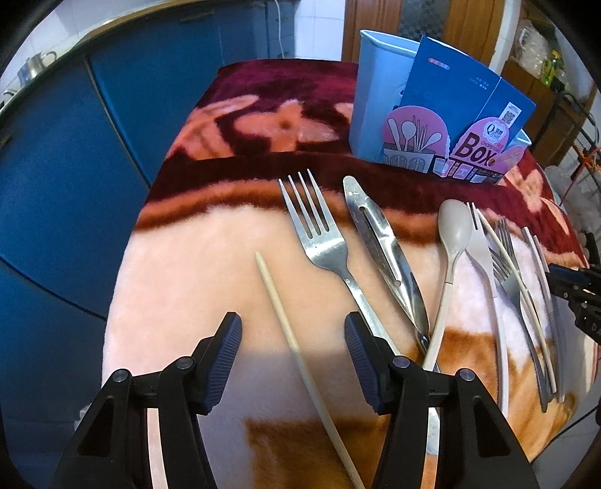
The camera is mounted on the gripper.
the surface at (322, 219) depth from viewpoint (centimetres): 14.9
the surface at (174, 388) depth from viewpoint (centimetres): 6.0
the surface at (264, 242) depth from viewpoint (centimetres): 14.2
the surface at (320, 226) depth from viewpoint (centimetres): 14.5
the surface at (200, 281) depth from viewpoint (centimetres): 13.2
